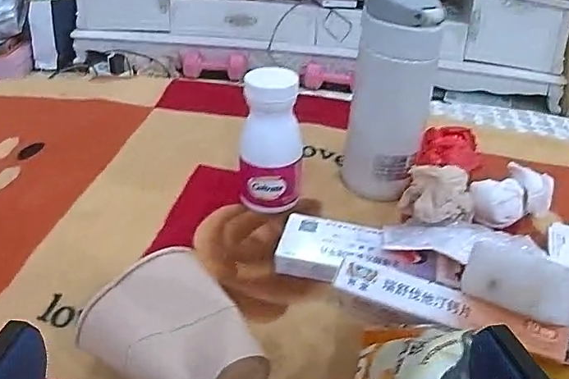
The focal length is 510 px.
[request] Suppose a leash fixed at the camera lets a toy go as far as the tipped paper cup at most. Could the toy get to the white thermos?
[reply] No.
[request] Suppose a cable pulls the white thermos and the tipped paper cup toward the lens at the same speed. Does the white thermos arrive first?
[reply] No.
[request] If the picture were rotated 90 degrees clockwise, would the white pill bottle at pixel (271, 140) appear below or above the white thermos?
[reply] Above.
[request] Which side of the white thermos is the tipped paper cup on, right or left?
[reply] Left.
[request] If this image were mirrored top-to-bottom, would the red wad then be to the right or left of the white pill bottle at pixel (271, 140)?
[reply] Right.
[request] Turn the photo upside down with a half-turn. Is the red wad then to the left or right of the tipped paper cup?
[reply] Left.
